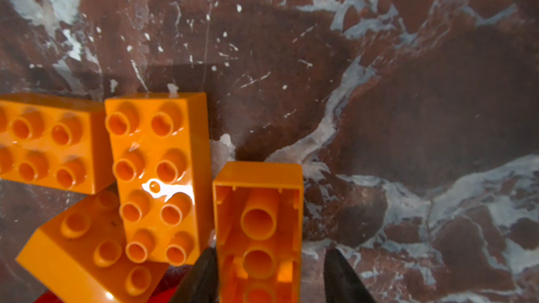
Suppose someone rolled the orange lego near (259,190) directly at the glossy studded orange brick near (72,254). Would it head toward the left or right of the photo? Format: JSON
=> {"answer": "left"}
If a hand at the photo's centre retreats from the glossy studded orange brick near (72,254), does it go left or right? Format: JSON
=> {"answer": "right"}
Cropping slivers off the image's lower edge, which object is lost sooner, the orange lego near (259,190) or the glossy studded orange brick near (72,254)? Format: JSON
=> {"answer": "the glossy studded orange brick"}
